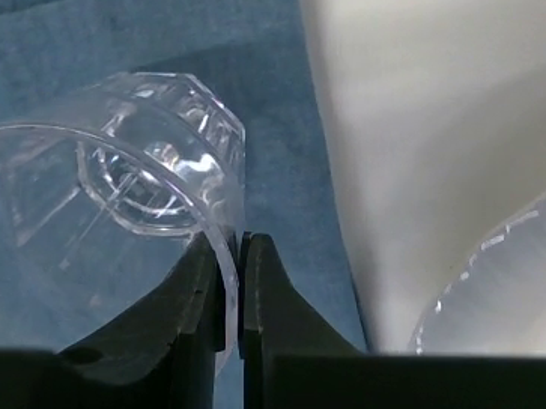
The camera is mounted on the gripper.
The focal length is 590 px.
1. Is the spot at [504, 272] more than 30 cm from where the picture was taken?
no
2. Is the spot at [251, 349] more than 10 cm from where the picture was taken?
no
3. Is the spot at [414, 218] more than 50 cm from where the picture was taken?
no
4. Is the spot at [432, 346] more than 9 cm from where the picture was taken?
yes
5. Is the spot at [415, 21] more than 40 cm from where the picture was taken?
no
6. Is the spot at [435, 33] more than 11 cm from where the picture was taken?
yes
